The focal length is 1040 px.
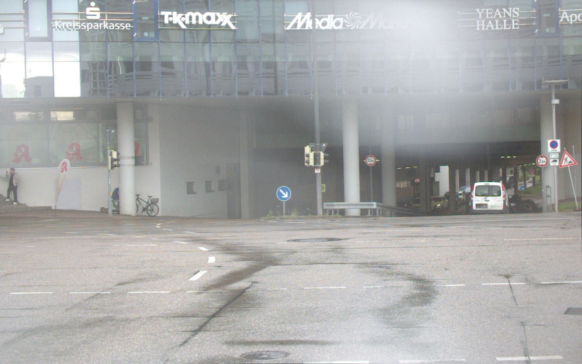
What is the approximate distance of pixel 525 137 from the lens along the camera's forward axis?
58.4 meters

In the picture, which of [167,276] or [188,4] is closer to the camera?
[167,276]

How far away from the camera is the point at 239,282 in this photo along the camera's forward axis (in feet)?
42.7

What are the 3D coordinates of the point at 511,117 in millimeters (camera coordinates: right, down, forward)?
(12584, -3390, 58675)

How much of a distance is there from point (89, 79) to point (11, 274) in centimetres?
3286

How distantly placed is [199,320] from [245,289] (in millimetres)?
2372

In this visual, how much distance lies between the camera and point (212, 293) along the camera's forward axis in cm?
1219

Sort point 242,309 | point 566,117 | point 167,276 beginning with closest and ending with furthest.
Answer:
point 242,309 < point 167,276 < point 566,117

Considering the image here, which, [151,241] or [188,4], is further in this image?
[188,4]

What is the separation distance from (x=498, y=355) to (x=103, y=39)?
4121cm

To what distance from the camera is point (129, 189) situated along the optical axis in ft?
166

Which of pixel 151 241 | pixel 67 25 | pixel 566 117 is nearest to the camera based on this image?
pixel 151 241

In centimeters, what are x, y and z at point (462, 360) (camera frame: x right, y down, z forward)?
(126, 132, 757)

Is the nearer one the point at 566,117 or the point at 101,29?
the point at 101,29

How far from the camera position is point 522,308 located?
10118 millimetres

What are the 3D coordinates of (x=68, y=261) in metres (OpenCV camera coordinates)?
(-3.64, 1.37, 17.18)

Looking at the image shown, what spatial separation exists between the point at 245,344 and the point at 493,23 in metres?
43.2

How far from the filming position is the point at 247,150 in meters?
62.9

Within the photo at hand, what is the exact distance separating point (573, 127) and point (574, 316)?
1945 inches

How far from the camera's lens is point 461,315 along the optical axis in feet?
32.1

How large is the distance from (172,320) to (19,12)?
38748 mm

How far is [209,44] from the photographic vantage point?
158 feet

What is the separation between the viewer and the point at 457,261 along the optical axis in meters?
15.8
